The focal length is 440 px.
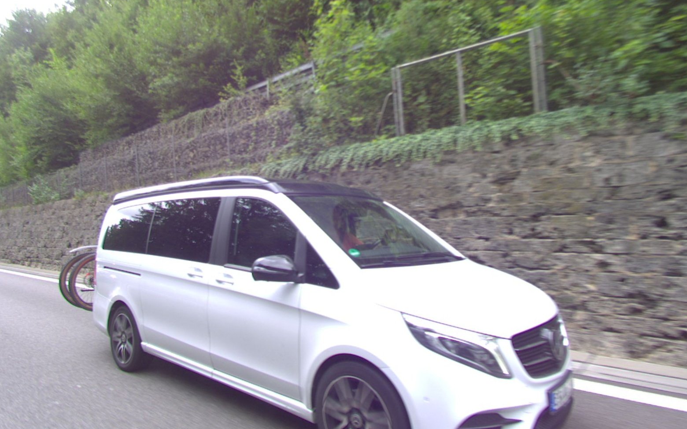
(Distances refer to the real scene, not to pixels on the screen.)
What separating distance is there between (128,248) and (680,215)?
19.2ft

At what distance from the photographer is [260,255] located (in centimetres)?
389

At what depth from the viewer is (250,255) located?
12.6 feet

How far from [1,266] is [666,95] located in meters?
25.6

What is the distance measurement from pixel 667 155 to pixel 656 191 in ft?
1.35

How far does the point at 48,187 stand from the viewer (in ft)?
64.3

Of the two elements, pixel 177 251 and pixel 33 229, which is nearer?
pixel 177 251

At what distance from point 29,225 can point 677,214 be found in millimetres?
24007

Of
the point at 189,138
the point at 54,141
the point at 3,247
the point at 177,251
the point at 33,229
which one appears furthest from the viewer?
the point at 54,141

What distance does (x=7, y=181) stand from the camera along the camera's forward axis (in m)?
30.4

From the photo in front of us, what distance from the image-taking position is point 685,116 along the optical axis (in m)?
4.98

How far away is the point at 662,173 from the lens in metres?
5.02

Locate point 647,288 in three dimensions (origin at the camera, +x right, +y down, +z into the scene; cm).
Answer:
(326, 78, 480)

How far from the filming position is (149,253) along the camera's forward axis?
4018 mm

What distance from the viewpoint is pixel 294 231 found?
5179 millimetres

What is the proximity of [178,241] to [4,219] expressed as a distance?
26.3 m

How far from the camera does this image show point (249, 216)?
5.85 metres

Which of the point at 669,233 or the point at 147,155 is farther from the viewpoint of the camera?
the point at 147,155

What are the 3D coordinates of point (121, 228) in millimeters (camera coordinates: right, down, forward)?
(-2428, 148, 4717)

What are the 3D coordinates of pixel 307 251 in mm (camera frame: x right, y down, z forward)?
(-369, 366, 4357)

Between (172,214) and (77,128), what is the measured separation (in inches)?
936

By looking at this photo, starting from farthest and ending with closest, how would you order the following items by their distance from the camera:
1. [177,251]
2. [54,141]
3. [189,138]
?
1. [54,141]
2. [189,138]
3. [177,251]
